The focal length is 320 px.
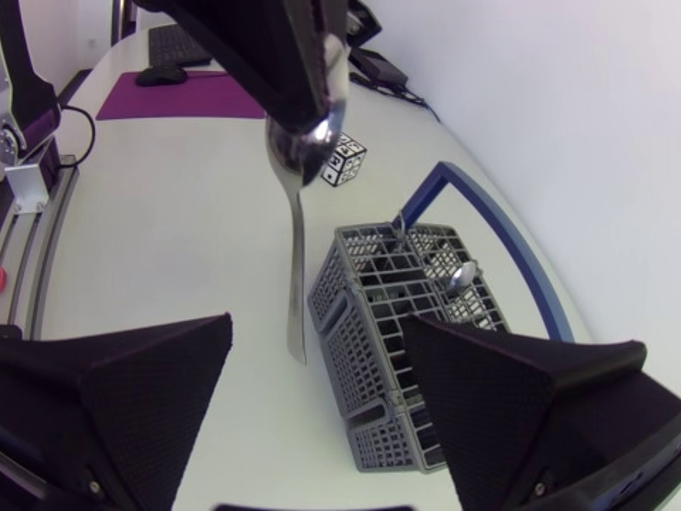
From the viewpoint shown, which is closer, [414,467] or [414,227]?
[414,467]

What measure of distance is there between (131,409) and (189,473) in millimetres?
249

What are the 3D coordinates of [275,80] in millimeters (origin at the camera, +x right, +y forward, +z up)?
(-15, 69, 43)

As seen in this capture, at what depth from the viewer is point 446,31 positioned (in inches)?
31.09

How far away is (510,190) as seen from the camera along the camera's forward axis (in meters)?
0.713

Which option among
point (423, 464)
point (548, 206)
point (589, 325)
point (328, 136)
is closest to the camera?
point (328, 136)

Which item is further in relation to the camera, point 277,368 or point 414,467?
point 277,368

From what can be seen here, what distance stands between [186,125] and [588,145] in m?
0.805

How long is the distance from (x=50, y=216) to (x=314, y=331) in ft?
1.156

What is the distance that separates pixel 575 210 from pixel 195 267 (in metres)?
0.715

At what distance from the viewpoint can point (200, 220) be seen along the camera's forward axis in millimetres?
391

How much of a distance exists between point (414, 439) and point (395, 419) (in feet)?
0.075

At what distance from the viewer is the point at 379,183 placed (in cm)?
56.7

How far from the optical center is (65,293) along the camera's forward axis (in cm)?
26.3

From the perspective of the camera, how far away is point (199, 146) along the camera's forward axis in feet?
1.569

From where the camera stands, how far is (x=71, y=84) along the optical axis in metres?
1.633

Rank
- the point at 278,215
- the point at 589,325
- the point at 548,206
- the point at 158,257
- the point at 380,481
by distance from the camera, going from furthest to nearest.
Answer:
the point at 548,206
the point at 589,325
the point at 278,215
the point at 158,257
the point at 380,481

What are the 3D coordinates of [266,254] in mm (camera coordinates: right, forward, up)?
(-92, 392, 1)

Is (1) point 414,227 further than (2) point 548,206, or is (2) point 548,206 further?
(2) point 548,206

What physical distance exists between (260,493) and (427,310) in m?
0.223

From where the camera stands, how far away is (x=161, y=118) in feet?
1.631

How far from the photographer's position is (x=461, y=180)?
9.12 inches

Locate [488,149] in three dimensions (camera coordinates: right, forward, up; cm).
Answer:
(39.3, 75.2, 27.1)
